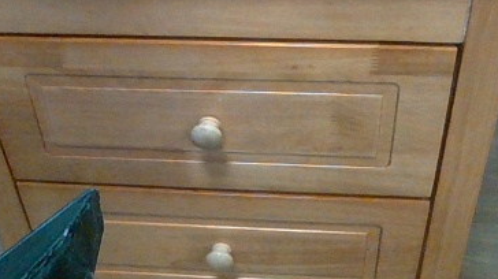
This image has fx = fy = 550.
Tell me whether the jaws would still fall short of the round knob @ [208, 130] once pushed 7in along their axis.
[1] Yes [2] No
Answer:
1
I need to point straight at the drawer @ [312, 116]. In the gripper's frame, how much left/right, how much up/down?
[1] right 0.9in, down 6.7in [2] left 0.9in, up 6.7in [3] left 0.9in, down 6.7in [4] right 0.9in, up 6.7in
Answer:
1
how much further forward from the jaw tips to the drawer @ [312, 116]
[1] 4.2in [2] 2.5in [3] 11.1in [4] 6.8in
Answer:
3
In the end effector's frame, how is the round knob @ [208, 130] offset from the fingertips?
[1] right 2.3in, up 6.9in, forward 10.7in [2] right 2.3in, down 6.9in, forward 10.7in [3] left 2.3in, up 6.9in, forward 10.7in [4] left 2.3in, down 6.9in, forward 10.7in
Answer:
4
